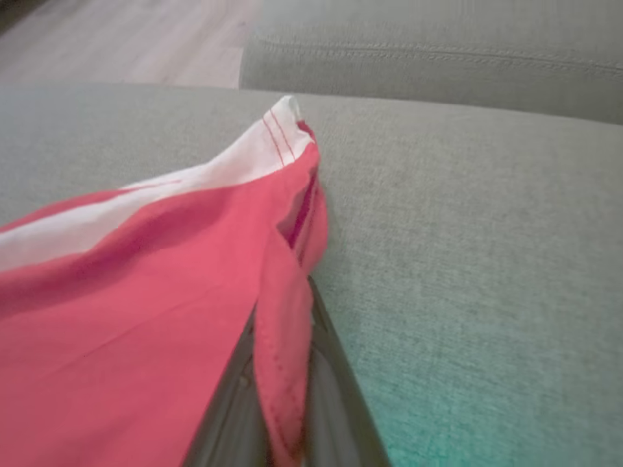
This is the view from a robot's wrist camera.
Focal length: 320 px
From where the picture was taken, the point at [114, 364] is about 10.5 cm away.
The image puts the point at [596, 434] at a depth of 9.6 cm.
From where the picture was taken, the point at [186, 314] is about 11.3 cm away.
